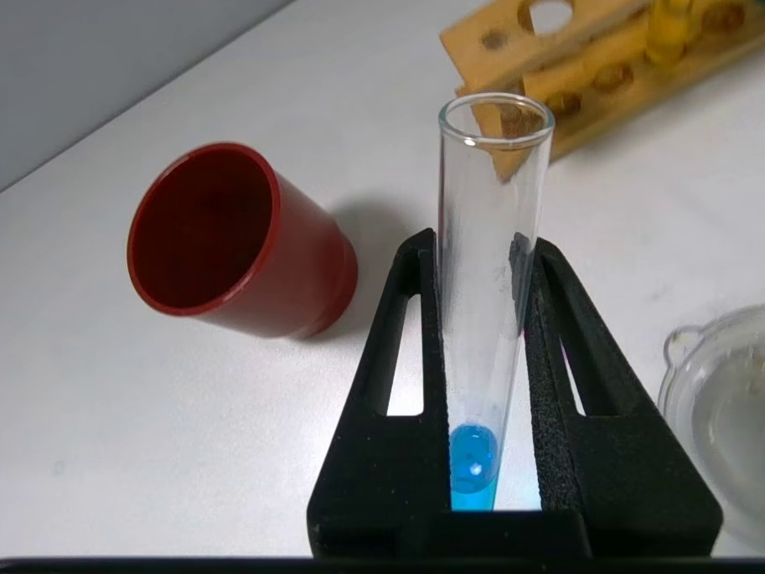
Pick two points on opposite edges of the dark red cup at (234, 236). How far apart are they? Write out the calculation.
Actual span ≈ 11.3 cm
Opposite edges: (135, 213), (356, 265)
Span in pixels = sqrt((356 - 135)^2 + (265 - 213)^2) = 227 px
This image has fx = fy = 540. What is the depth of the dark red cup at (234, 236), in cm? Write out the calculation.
Depth = focal length * actual span / span in pixels = 540 * 11.3 / 227 = 26.9 cm
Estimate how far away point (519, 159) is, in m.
0.098
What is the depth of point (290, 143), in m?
0.362
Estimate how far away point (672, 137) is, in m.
0.279
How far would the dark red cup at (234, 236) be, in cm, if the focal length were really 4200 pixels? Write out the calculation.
Depth = focal length * actual span / span in pixels = 4200 * 11.3 / 227 = 209.1 cm
